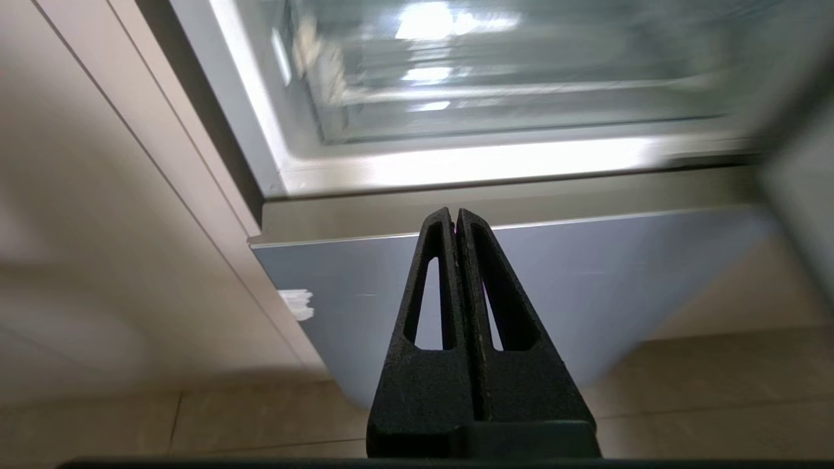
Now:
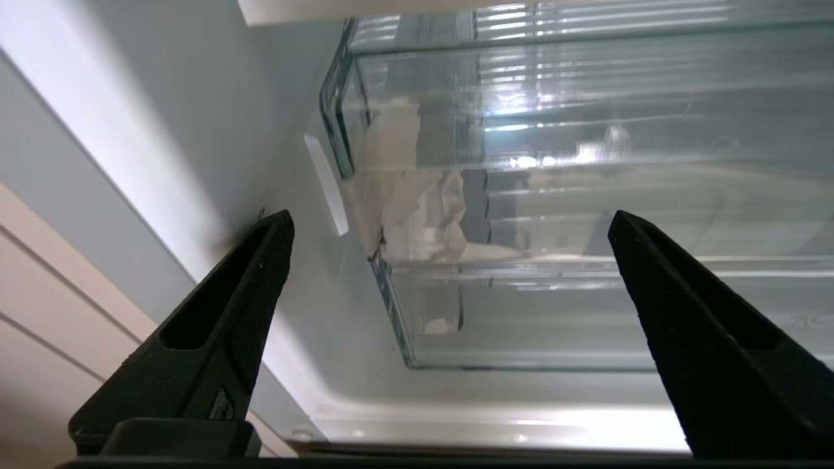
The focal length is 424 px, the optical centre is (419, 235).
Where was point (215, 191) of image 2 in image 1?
[260, 52]
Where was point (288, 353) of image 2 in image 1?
[282, 130]
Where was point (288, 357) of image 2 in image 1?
[281, 132]
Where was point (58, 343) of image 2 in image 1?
[160, 149]
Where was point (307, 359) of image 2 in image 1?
[288, 136]
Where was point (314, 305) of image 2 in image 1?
[289, 112]
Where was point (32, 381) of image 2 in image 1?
[134, 182]
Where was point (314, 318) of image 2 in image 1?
[290, 118]
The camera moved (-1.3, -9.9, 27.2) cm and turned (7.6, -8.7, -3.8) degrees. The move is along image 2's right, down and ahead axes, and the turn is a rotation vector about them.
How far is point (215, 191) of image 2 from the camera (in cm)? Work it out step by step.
Match in image 1: (260, 52)
Lens distortion: small
Corrected for the turn = (260, 52) rotated by (-7.6, 8.7, 3.8) degrees = (345, 114)
Parallax in x = 345 − 215 = 130 px
Pixels from centre = 345 − 419 = -74 px
Depth = (focal length × move right − pixels from centre × move ahead) / parallax = (424 × (-1.3) − (-74) × 27.2) / 130 = (-551.2 − (-2012.8)) / 130 = 1461.6 / 130 = 11.2 cm
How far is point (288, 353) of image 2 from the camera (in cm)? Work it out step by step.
Match in image 1: (282, 130)
Lens distortion: small
Corrected for the turn = (282, 130) rotated by (-7.6, 8.7, 3.8) degrees = (358, 185)
Parallax in y = 185 − 353 = -168 px
Pixels from centre = 185 − 235 = -50 px
Depth = (focal length × move down − pixels from centre × move ahead) / parallax = (424 × (-9.9) − (-50) × 27.2) / (-168) = (-4197.6 − (-1360)) / (-168) = -2837.6 / (-168) = 16.9 cm
